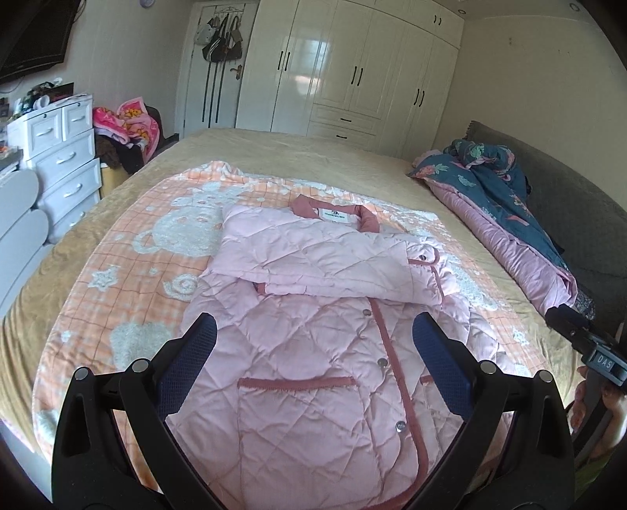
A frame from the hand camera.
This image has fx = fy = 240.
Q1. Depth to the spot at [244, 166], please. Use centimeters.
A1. 87.8 cm

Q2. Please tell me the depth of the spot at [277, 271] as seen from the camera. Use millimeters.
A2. 370 mm

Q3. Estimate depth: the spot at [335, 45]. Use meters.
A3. 1.851 m

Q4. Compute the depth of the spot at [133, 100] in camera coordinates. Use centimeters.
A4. 139.7 cm

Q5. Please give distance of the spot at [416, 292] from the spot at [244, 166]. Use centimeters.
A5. 76.8 cm

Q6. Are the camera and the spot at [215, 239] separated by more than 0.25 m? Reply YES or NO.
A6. YES

